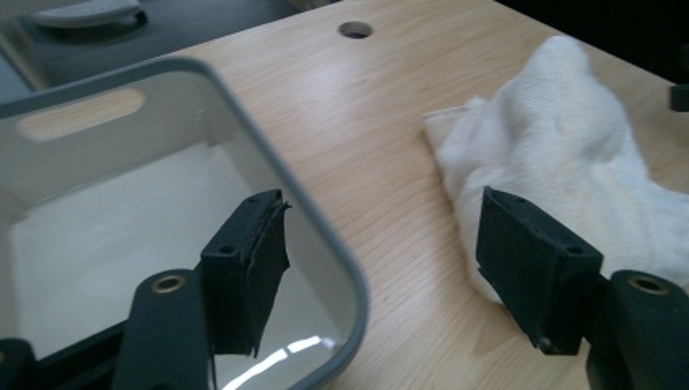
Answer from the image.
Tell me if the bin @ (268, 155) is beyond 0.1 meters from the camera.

Yep.

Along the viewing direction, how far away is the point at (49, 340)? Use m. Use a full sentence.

The scene depth at the point at (49, 340) is 0.229 meters.

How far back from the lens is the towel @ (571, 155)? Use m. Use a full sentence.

From the viewpoint of this photo, the towel @ (571, 155) is 0.207 meters away.

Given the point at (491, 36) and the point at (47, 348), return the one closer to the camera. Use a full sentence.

Out of the point at (491, 36) and the point at (47, 348), closest to the camera is the point at (47, 348).

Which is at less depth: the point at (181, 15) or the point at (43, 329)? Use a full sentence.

Between the point at (43, 329) and the point at (181, 15), the nearer to the camera turns out to be the point at (43, 329).

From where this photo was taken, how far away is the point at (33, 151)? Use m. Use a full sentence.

The range from the camera to the point at (33, 151) is 0.263 meters.

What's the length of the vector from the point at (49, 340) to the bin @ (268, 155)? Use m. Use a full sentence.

distance from the point at (49, 340) to the bin @ (268, 155) is roughly 0.190 meters

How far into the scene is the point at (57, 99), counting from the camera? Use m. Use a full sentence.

The point at (57, 99) has a depth from the camera of 0.251 meters.

